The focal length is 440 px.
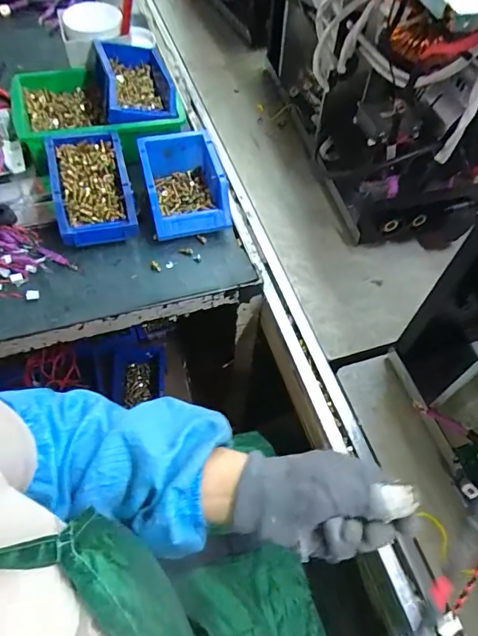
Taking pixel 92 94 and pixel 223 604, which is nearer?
pixel 223 604

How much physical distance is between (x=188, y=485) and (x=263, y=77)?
2.989ft

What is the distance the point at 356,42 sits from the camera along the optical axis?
613 mm

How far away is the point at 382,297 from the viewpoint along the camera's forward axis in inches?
24.61

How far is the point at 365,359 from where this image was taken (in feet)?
1.882

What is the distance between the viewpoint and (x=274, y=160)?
80.1cm

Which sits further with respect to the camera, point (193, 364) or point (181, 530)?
point (193, 364)

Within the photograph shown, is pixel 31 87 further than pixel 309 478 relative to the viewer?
Yes

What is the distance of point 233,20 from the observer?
0.943 m

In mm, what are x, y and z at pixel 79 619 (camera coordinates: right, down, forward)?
(-83, 158, 231)

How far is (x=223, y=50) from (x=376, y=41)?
531mm

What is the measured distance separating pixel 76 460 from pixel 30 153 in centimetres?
50.5

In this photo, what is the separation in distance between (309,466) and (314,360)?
0.806 feet

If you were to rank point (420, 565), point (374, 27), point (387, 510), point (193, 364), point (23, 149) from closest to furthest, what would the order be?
point (387, 510) → point (420, 565) → point (374, 27) → point (23, 149) → point (193, 364)

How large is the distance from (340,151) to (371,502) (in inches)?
22.73

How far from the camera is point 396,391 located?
0.550 m

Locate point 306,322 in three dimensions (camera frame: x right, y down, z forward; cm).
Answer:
(9.1, 0.6, 60.0)

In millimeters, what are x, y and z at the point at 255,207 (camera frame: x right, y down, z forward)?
(27, -182, 727)

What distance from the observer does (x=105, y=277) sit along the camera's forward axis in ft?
1.964

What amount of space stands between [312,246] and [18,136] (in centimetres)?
45.8

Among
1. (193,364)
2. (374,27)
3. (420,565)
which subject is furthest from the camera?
(193,364)

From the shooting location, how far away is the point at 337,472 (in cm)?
33.5

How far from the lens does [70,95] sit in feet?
2.374
